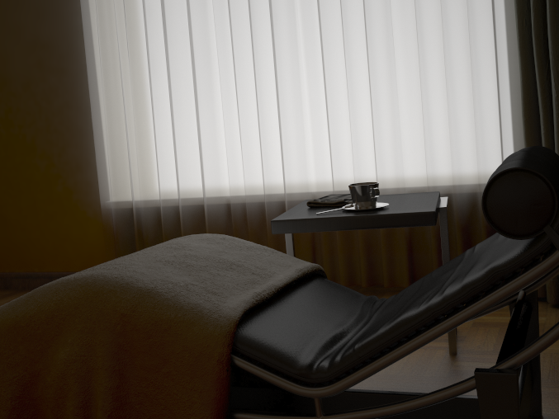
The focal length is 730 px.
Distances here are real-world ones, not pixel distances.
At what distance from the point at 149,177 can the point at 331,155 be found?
38.7 inches

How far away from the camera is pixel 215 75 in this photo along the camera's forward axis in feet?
11.5

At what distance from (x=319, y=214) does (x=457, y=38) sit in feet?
4.00

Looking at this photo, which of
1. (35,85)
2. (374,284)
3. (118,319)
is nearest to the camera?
(118,319)

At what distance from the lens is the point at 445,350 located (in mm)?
2473

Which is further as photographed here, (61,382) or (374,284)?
(374,284)

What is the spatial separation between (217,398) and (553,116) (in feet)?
5.92

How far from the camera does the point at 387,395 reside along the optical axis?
1709mm

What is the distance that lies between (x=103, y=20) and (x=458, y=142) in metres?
1.87

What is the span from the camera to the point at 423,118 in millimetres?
3089

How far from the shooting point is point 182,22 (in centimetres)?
351

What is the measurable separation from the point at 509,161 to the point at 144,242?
8.52ft

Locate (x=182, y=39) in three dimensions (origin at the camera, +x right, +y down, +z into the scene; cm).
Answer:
(-47, -83, 352)

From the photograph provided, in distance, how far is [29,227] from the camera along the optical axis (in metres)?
4.14

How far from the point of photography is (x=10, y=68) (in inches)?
159

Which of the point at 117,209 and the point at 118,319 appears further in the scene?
the point at 117,209

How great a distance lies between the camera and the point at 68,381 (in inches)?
64.4

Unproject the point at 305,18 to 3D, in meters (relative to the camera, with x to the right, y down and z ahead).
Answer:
(0.12, -0.86, 3.25)

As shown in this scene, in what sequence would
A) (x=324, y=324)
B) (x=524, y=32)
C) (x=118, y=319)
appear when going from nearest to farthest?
(x=118, y=319), (x=324, y=324), (x=524, y=32)

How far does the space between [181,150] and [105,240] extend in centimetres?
68

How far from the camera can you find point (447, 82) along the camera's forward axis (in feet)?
9.93

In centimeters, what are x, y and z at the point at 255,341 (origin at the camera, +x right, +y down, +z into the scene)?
(-5, 27, 153)
